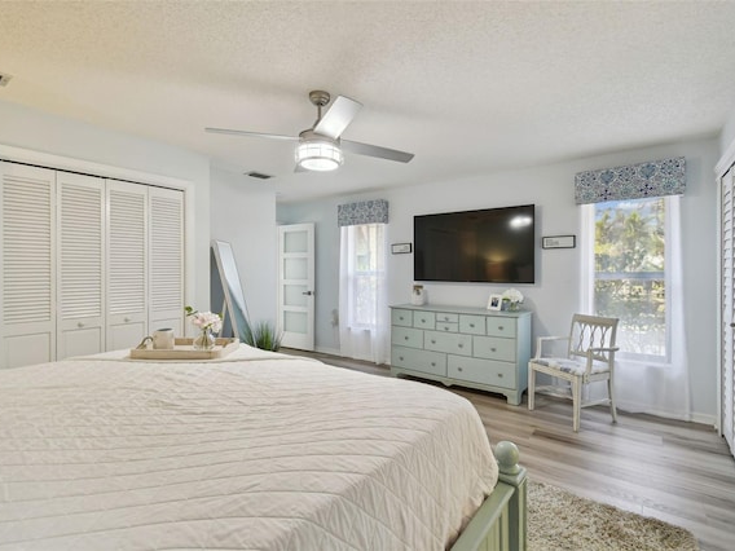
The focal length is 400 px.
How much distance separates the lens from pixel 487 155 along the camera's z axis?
3.71 m

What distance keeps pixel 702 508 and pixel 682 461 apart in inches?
23.7

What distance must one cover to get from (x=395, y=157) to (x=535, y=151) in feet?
5.52

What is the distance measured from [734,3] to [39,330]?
4.24 metres

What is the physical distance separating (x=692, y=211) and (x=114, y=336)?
15.9ft

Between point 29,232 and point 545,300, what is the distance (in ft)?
14.3

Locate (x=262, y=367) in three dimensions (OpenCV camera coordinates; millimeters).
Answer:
(-524, 462, 1993)

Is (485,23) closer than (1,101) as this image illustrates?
Yes

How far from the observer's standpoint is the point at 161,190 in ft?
11.4

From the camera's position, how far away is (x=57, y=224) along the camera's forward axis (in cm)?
289

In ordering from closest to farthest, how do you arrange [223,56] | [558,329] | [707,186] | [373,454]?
[373,454]
[223,56]
[707,186]
[558,329]

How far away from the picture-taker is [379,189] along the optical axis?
5.24 meters

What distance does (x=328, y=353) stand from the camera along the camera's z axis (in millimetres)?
5874

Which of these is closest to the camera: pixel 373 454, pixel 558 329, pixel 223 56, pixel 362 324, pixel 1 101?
pixel 373 454

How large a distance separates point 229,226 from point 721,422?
15.5ft

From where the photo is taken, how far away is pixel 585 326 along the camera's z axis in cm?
373

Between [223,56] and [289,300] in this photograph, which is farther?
[289,300]

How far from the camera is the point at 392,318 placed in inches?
184

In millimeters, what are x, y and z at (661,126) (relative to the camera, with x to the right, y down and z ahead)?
(2190, -1111, 2918)

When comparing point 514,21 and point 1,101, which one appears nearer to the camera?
point 514,21

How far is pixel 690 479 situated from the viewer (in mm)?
2387

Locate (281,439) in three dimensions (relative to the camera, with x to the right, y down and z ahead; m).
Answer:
(-0.25, 0.47, 1.15)

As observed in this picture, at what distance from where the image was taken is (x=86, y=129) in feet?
9.93
